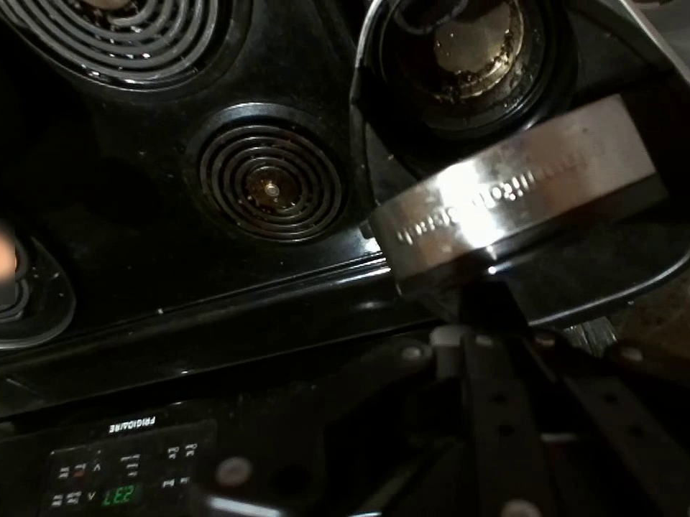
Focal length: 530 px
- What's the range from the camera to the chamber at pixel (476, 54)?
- 10.6 in
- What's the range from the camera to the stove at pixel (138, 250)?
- 26.3 in
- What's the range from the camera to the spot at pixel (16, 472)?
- 26.3 in
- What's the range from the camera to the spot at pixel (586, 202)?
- 5.4 in
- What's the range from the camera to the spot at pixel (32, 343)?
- 31.0 in
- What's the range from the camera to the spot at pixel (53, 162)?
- 23.1 in
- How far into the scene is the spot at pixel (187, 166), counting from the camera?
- 22.5 in
